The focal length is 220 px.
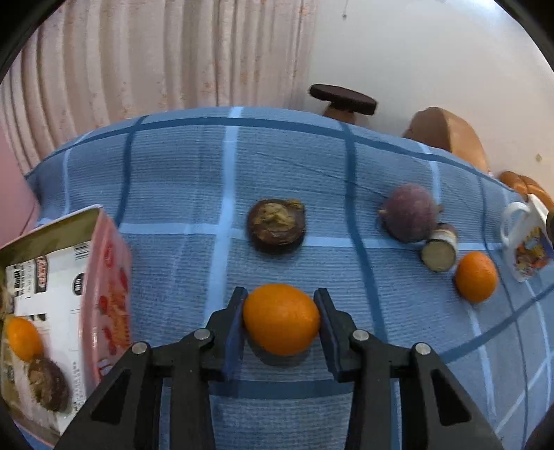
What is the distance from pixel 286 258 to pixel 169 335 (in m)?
0.09

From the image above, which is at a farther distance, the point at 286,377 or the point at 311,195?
the point at 311,195

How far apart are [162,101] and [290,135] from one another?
101.0 centimetres

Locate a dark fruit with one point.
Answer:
[48,382]

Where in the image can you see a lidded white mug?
[525, 250]

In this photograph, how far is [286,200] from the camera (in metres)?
0.15

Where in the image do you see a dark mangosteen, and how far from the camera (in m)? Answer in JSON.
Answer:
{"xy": [276, 225], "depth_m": 0.138}

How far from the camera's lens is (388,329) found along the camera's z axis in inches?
4.53

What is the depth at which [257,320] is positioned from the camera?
0.298 feet

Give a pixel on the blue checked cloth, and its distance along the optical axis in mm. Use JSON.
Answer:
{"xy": [193, 166], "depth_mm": 169}

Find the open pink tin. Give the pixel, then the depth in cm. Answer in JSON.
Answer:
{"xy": [106, 278], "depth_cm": 9.0}

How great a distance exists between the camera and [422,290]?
136 millimetres

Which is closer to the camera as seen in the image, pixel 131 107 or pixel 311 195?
pixel 311 195

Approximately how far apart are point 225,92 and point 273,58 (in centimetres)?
67.7

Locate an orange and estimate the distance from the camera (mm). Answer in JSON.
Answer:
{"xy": [281, 321], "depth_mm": 88}

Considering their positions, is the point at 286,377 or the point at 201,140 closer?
the point at 286,377

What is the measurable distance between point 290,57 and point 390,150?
195.9 cm

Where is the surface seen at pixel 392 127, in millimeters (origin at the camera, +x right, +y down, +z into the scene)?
(1237, -1080, 1914)

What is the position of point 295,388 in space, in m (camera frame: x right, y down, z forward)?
(0.010, 0.085, 0.089)

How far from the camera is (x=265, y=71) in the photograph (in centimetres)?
138.3

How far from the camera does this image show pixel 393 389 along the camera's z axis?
8.7 centimetres

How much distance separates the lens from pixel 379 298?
0.430ft

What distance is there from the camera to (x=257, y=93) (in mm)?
1450
